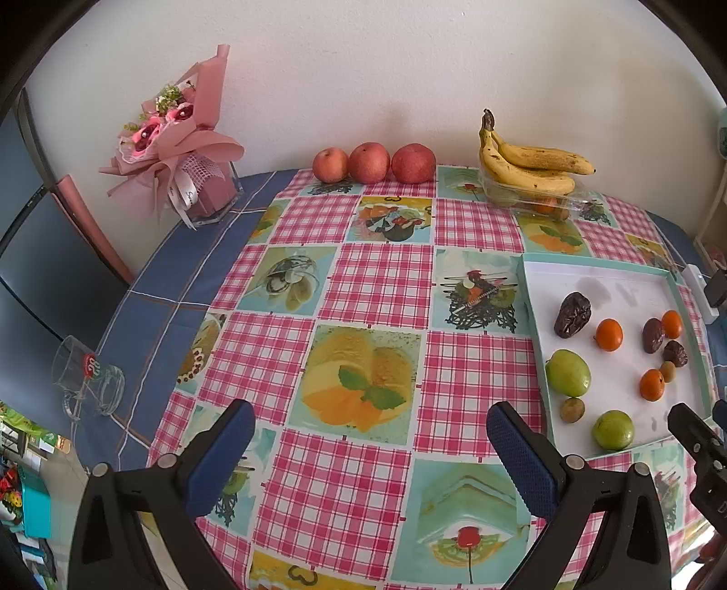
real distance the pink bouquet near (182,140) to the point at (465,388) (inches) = 20.3
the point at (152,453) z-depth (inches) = 9.5
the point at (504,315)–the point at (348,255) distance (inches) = 8.4
